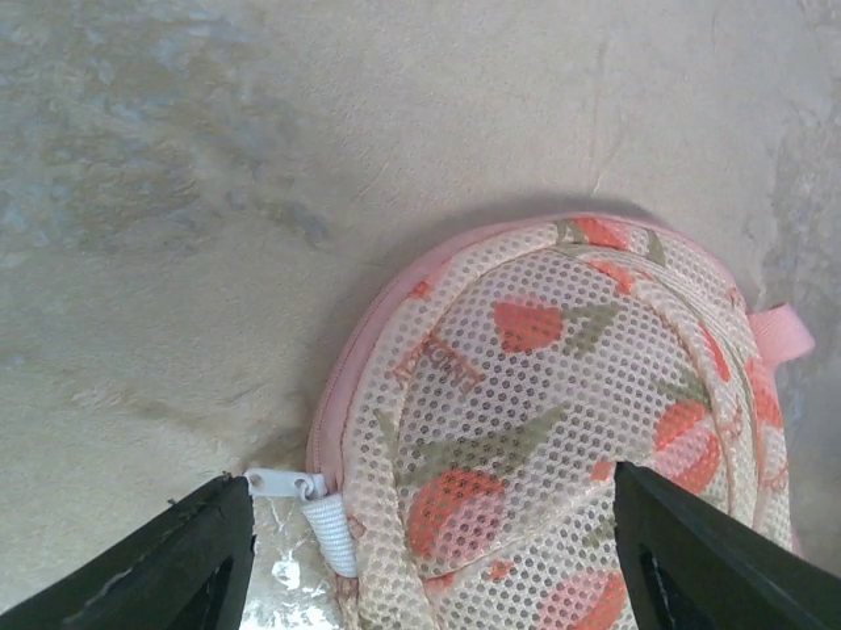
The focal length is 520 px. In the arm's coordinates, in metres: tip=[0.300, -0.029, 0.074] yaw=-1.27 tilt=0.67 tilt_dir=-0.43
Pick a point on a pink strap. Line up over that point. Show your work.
Pink strap: at (783, 340)
Spot straight below the gripper: (356, 454)
Gap right in the image ≈ 0.220 m
Gap up in the image ≈ 0.025 m
Image right, in the arm's axes = (cos(yaw), sin(yaw)) = (cos(-1.27), sin(-1.27)) = (0.296, -0.955)
Image up, in the arm's axes = (-sin(yaw), cos(yaw)) = (0.955, 0.296)
Move = gap right × image right + gap up × image up = 0.220 × (0.296, -0.955) + 0.025 × (0.955, 0.296) = (0.089, -0.203) m
Goal = tip + move = (0.300, -0.029) + (0.089, -0.203) = (0.389, -0.232) m
Length of the move = √(0.089² + (-0.203)²) = 0.222 m
Lined up already (within 0.02 m)? 0.222 ≥ 0.02, so no
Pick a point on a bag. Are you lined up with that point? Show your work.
Bag: at (542, 353)
Spot straight below the gripper: (356, 454)
Gap right in the image ≈ 0.055 m
Gap up in the image ≈ 0.024 m
Image right, in the arm's axes = (cos(yaw), sin(yaw)) = (cos(-1.27), sin(-1.27)) = (0.296, -0.955)
Image up, in the arm's axes = (-sin(yaw), cos(yaw)) = (0.955, 0.296)
Move = gap right × image right + gap up × image up = 0.055 × (0.296, -0.955) + 0.024 × (0.955, 0.296) = (0.039, -0.045) m
Goal = tip + move = (0.300, -0.029) + (0.039, -0.045) = (0.339, -0.074) m
Length of the move = √(0.039² + (-0.045)²) = 0.060 m
Lined up (within 0.02 m)? 0.060 ≥ 0.02, so no
